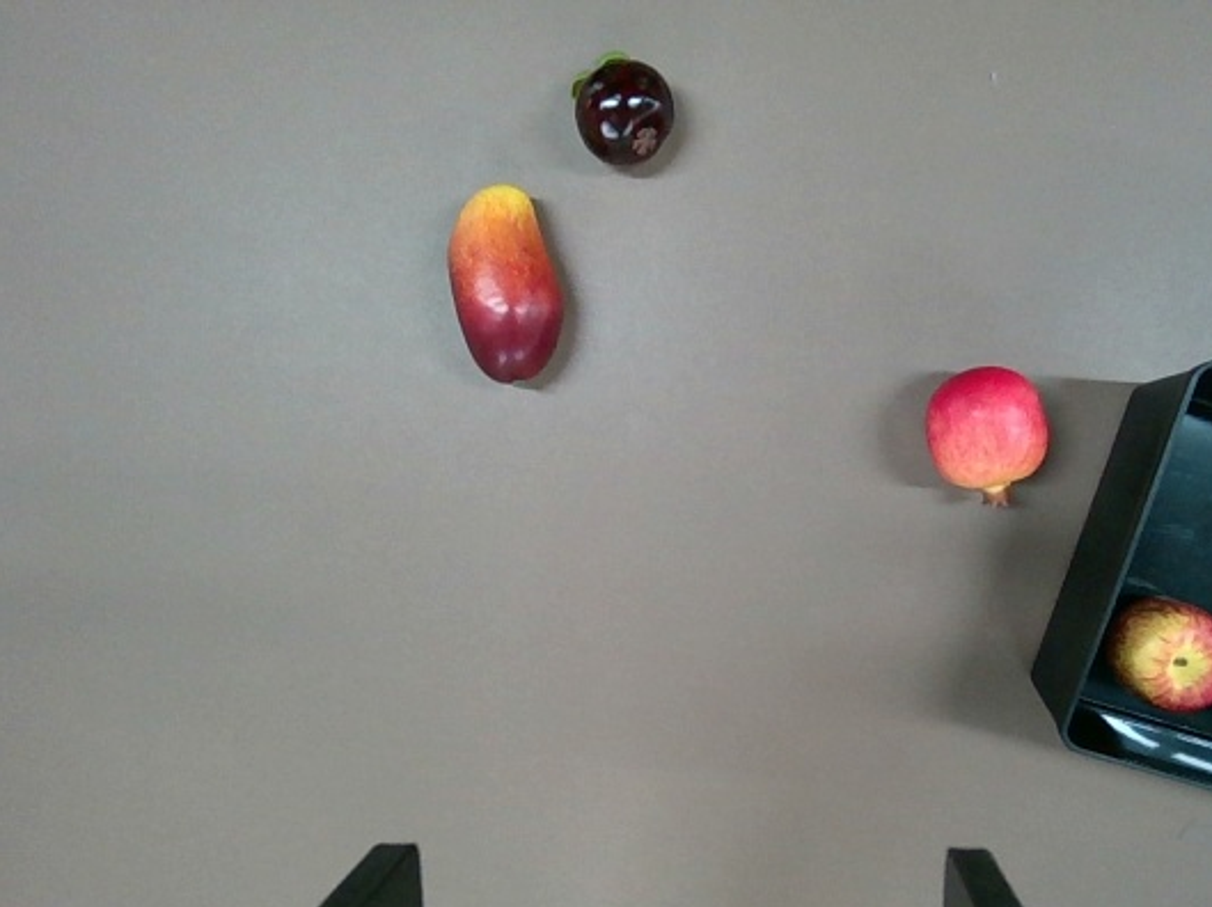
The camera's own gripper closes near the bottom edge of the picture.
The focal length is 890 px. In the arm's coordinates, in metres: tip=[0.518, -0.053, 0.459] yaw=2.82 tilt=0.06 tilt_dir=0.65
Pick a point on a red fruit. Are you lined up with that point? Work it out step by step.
Red fruit: at (984, 417)
Spot straight below the gripper: (747, 555)
Error right in the image: about 0.147 m
Error up in the image: about 0.091 m
Image right, in the arm's axes = (cos(yaw), sin(yaw)) = (cos(2.82), sin(2.82)) = (-0.949, 0.316)
Image up, in the arm's axes = (-sin(yaw), cos(yaw)) = (-0.316, -0.949)
Move = error right * image right + error up * image up = 0.147 * (-0.949, 0.316) + 0.091 * (-0.316, -0.949) = (-0.168, -0.040) m
New position = tip + move = (0.518, -0.053) + (-0.168, -0.040) = (0.350, -0.093) m
Distance to move = sqrt((-0.168)^2 + (-0.040)^2) = 0.173 m
Lined up (within 0.02 m)? 0.173 >= 0.02, so no
